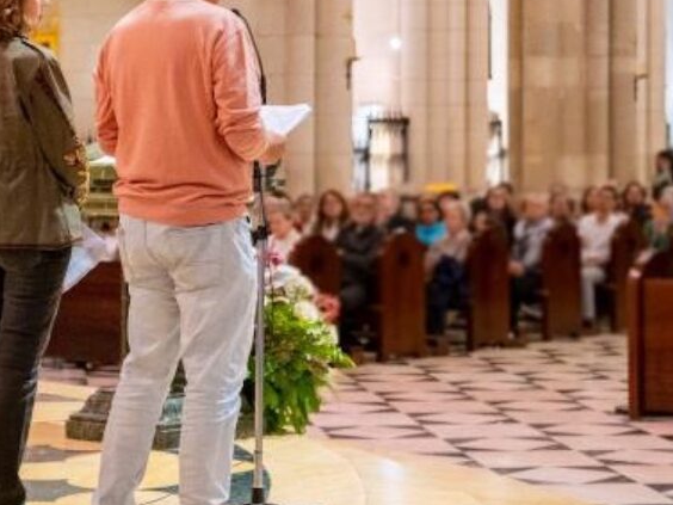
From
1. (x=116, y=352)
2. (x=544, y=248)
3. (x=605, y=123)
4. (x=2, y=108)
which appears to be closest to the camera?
(x=2, y=108)

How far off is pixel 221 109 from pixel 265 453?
2.83 meters

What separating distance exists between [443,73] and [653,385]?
526 inches

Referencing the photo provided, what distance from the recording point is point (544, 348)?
56.2 feet

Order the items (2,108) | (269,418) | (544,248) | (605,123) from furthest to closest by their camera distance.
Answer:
(605,123)
(544,248)
(269,418)
(2,108)

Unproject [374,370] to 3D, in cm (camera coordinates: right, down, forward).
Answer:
(28, 89, 1522)

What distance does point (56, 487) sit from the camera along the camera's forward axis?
7.20m

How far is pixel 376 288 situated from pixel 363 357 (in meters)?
0.56

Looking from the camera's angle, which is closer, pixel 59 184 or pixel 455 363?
pixel 59 184

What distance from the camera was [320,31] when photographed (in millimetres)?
18323

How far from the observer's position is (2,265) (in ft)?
19.4

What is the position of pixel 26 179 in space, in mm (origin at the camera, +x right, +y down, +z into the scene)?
(-911, -214, 5946)

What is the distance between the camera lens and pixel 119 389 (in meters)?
5.85

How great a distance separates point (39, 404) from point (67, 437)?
146 centimetres

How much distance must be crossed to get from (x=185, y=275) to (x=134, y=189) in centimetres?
30

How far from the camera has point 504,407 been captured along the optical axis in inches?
510

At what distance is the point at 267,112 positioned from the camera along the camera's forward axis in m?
5.96

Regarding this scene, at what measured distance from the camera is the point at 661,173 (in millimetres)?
24098

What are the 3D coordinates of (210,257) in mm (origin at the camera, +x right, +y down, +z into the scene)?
(-353, 13, 5668)

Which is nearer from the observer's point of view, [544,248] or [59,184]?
[59,184]

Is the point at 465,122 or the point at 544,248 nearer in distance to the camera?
the point at 544,248

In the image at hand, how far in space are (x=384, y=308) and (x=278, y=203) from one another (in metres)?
1.51

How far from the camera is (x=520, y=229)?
18.7 meters
